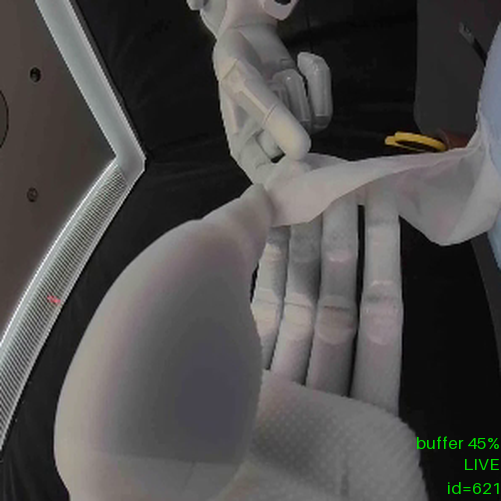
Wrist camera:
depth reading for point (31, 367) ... 0.82 m.
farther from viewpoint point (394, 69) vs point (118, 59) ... Point (118, 59).
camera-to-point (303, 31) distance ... 0.88 m.
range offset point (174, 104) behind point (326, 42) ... 0.38 m.
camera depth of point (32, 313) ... 0.86 m.
